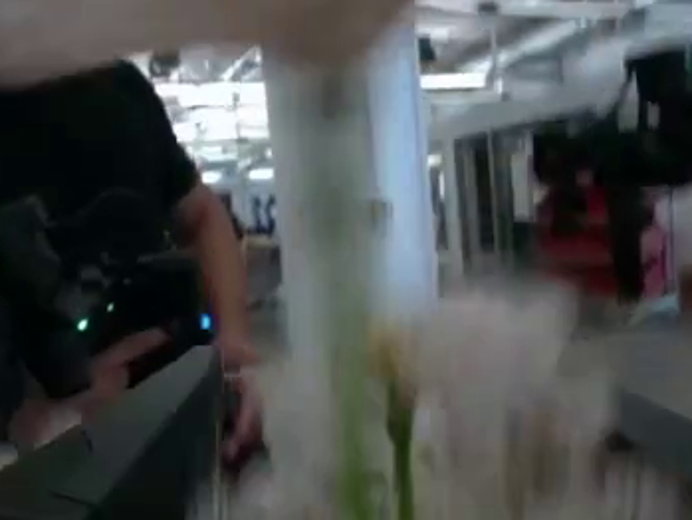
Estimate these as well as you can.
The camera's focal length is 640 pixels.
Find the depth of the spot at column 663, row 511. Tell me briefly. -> About 69mm from the camera.
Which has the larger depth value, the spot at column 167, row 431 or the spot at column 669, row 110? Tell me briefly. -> The spot at column 669, row 110.
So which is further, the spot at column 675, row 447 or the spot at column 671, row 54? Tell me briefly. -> That would be the spot at column 671, row 54.
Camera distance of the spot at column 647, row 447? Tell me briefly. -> Somewhere near 71mm.
